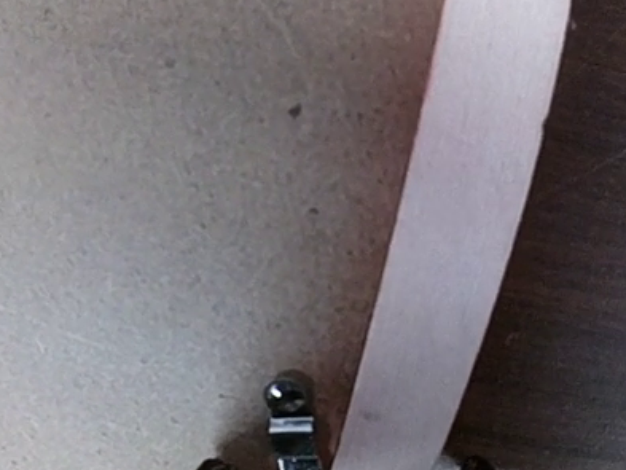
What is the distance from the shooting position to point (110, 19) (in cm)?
8.4

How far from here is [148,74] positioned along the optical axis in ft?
0.279

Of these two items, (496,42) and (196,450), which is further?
(196,450)

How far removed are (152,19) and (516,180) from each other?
63 mm

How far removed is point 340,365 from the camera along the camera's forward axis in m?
0.094

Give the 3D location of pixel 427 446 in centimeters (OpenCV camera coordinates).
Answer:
(1.7, 3.3, 7.8)

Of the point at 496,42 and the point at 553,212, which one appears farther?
the point at 553,212

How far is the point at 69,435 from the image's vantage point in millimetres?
106

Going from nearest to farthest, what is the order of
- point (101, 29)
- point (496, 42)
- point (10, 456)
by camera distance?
point (496, 42)
point (101, 29)
point (10, 456)

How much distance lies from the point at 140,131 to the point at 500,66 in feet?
0.192

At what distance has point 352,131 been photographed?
83 millimetres

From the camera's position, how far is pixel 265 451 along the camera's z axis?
0.100 meters

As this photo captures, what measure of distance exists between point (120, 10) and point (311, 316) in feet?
0.204

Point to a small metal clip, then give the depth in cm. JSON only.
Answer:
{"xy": [292, 430], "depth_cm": 9.7}

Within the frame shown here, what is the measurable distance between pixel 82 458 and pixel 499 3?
11.9cm

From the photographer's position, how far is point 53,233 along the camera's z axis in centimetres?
9.4

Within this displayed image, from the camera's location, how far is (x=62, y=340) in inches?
3.92

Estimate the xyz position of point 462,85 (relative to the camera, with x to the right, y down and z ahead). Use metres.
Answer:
(0.019, -0.019, 0.066)
